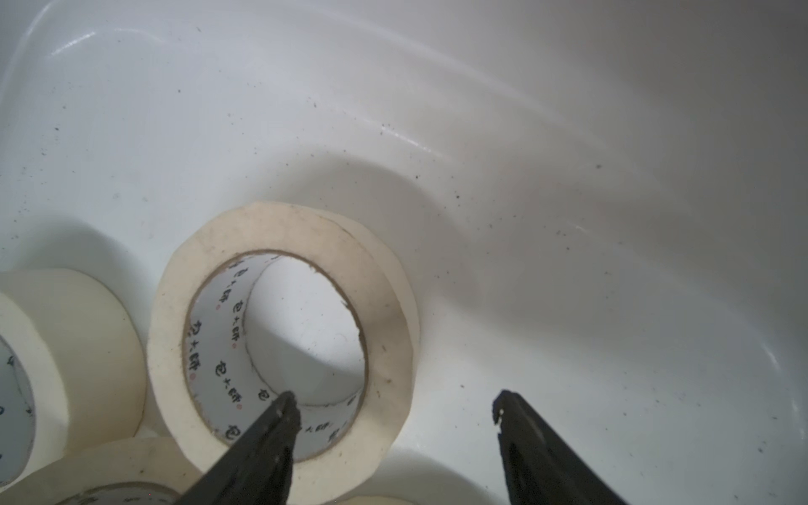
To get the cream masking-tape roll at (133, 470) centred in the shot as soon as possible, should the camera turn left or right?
left
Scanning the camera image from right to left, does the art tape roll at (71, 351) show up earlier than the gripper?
no
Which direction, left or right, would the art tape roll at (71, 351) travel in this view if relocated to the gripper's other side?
right
